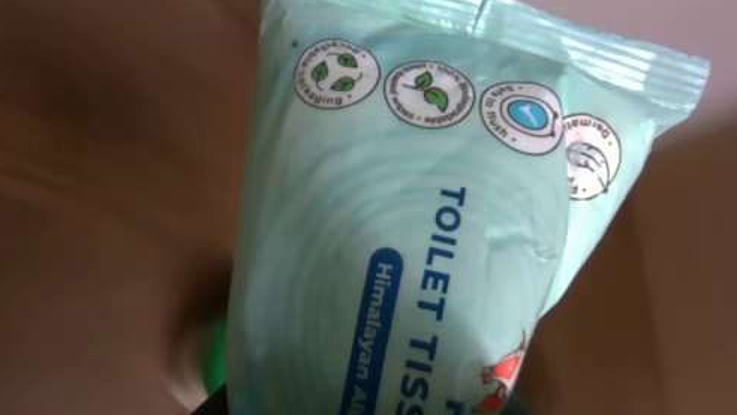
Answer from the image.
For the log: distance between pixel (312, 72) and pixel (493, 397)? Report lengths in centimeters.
around 6.0 cm

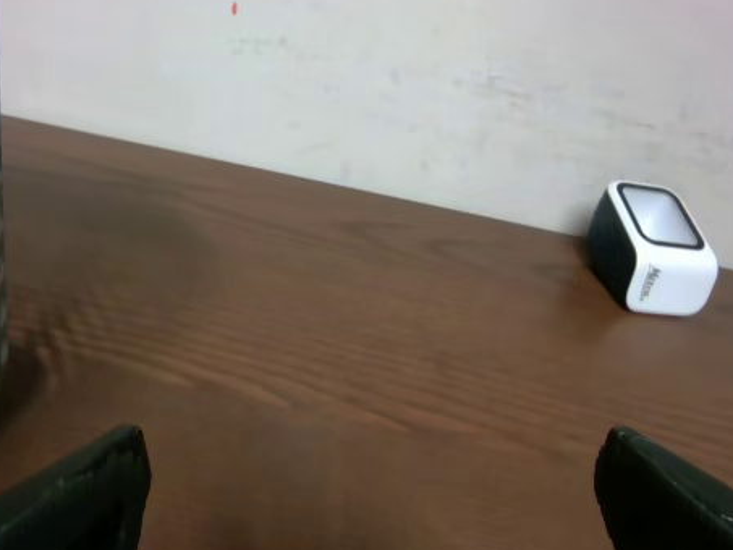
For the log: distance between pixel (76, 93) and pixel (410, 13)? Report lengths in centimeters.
around 39.5 cm

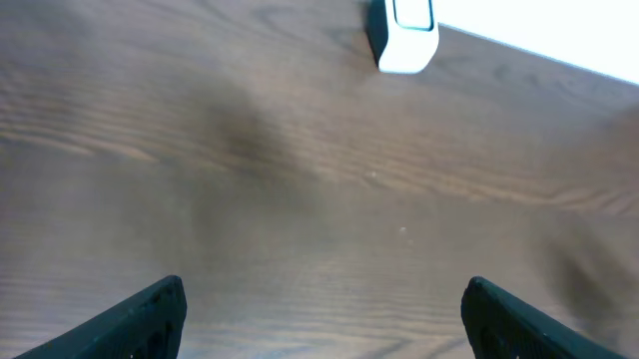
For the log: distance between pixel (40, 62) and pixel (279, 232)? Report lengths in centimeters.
around 31.0 cm

